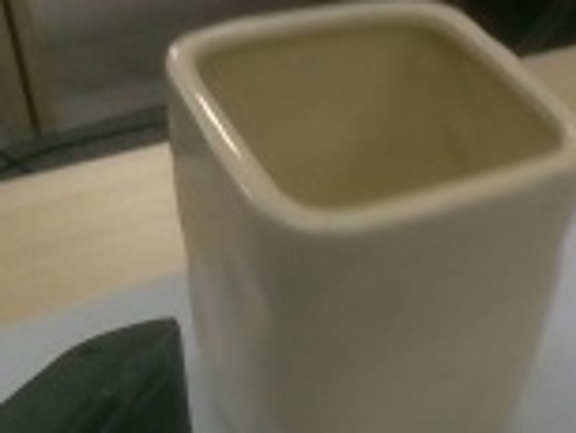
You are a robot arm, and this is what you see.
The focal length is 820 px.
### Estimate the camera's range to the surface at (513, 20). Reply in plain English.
About 1602 mm.

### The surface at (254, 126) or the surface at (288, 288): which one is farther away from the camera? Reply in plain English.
The surface at (254, 126) is the more distant one.

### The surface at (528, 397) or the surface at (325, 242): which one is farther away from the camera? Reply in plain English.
The surface at (528, 397) lies farther out.

